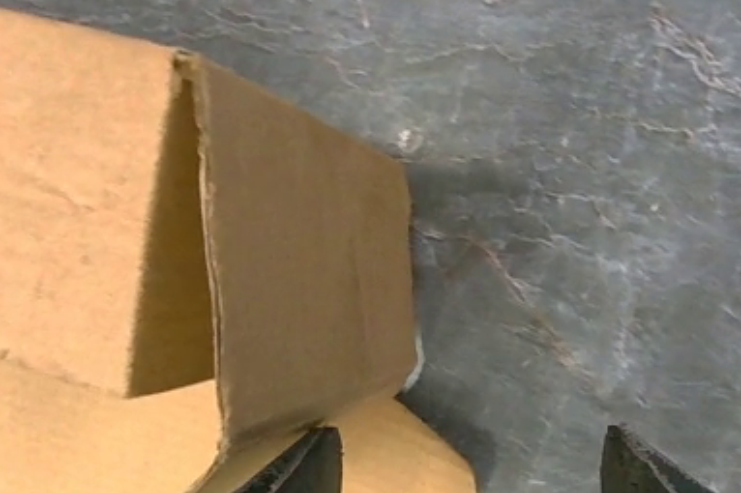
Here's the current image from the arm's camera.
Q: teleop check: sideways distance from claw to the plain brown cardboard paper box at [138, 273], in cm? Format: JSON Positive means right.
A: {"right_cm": -4.5}
